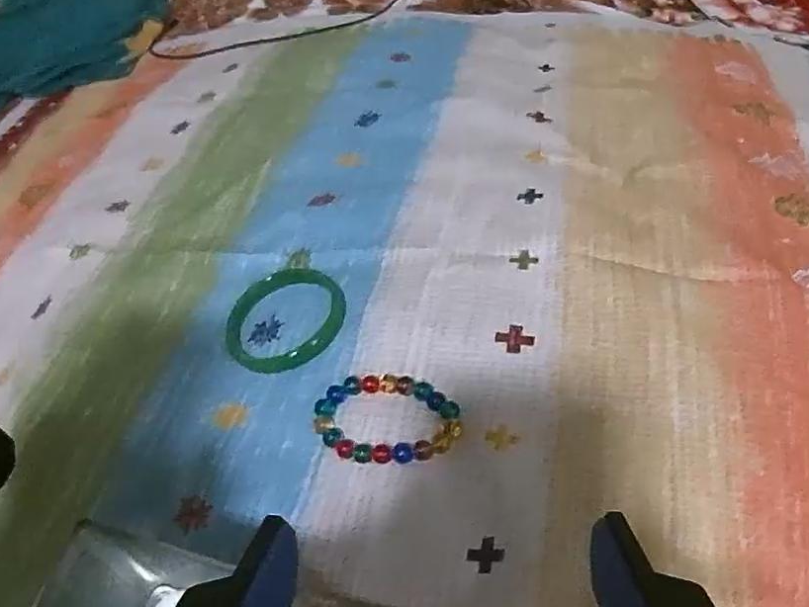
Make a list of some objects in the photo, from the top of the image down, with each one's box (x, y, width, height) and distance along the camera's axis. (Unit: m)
green bangle: [225, 268, 122, 106]; 0.325 m
colorful beaded bracelet: [314, 374, 148, 91]; 0.278 m

